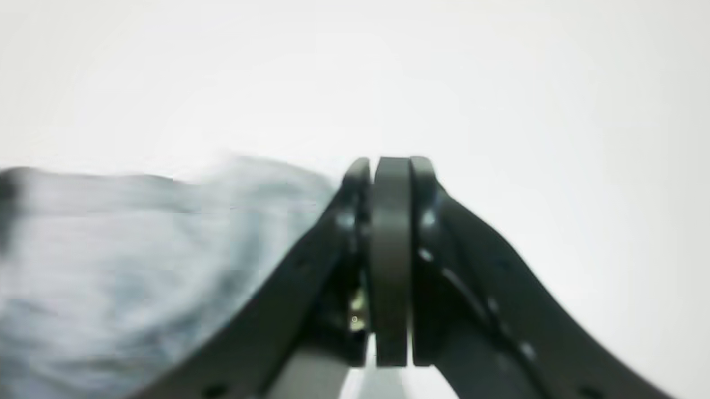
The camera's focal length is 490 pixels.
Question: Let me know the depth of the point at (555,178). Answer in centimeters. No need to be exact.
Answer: roughly 25 cm

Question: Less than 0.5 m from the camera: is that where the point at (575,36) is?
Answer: yes

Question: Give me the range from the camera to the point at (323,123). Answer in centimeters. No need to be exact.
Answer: roughly 29 cm

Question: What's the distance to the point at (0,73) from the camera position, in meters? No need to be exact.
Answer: roughly 0.33 m

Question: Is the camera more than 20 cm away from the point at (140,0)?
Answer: yes

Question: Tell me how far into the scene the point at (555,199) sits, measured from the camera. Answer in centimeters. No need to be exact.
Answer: roughly 25 cm

